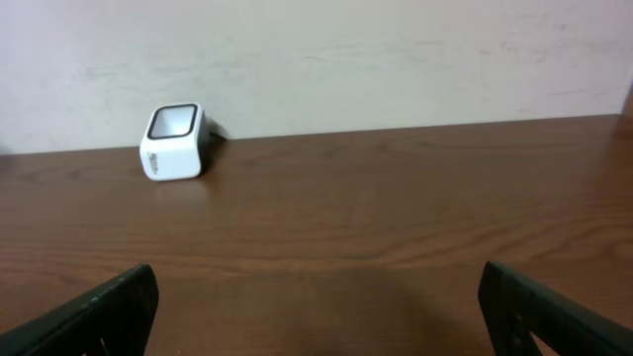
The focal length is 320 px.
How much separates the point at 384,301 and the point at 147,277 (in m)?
0.241

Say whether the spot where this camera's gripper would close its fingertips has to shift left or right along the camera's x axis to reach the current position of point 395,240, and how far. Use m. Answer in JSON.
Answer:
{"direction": "right", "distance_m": 0.090}

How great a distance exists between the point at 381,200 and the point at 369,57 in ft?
0.898

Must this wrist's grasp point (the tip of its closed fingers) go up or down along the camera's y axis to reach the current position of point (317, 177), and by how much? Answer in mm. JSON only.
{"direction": "up", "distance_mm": 33}

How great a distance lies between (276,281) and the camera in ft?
1.038

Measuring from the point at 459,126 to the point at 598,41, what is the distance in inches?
10.19

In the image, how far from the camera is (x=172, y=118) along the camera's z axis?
52.7 centimetres

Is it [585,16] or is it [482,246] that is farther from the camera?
[585,16]

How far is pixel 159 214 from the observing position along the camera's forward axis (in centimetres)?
43.2

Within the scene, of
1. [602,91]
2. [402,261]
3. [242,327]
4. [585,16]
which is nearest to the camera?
[242,327]

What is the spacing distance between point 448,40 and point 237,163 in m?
0.415

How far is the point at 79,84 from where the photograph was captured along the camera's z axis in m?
0.579

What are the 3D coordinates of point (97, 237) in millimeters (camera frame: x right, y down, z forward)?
(-270, 77, 397)

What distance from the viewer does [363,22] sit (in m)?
0.528

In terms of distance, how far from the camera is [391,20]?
52.7cm

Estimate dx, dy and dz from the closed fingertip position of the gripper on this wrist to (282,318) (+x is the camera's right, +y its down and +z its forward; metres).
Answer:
(-0.027, 0.090, 0.185)

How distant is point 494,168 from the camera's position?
1.541ft

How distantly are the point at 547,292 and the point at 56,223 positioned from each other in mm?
538

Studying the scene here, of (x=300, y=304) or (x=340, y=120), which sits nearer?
(x=300, y=304)

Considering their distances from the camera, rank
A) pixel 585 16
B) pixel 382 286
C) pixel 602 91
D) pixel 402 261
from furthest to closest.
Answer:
pixel 602 91
pixel 585 16
pixel 402 261
pixel 382 286

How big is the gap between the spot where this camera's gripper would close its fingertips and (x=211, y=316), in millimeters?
231

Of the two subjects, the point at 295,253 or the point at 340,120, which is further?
the point at 340,120

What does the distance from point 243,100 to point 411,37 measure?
31.5 cm

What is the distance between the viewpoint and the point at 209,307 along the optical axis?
0.295 metres

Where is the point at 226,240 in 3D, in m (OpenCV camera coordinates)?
(-0.101, 0.075, 0.373)

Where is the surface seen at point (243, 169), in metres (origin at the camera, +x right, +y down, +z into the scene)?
(-0.114, -0.011, 0.523)

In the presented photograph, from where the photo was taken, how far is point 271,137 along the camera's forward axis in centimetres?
62.4
